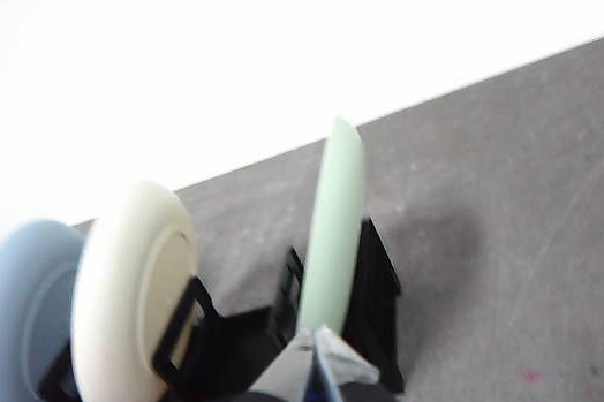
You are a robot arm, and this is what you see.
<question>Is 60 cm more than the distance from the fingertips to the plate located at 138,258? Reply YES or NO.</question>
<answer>YES.</answer>
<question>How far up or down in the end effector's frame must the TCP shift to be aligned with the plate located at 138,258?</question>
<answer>Down by 7.1 cm.</answer>
